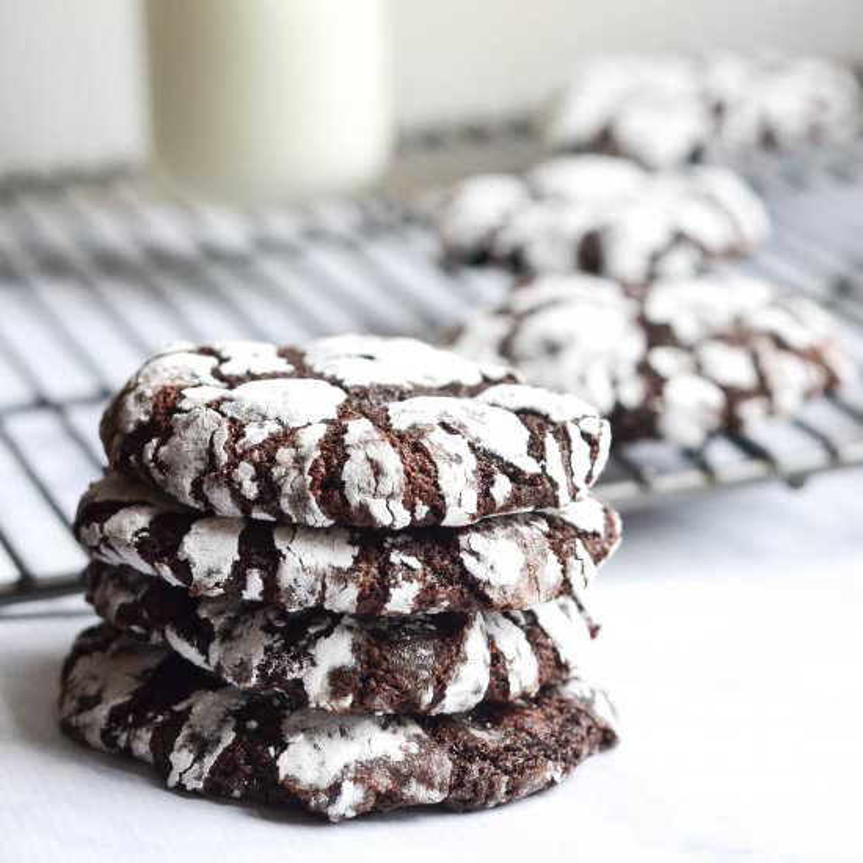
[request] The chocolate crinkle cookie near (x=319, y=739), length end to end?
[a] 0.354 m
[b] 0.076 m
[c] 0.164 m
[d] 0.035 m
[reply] [b] 0.076 m
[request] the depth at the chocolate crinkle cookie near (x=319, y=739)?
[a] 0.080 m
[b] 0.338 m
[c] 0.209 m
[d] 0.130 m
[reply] [b] 0.338 m
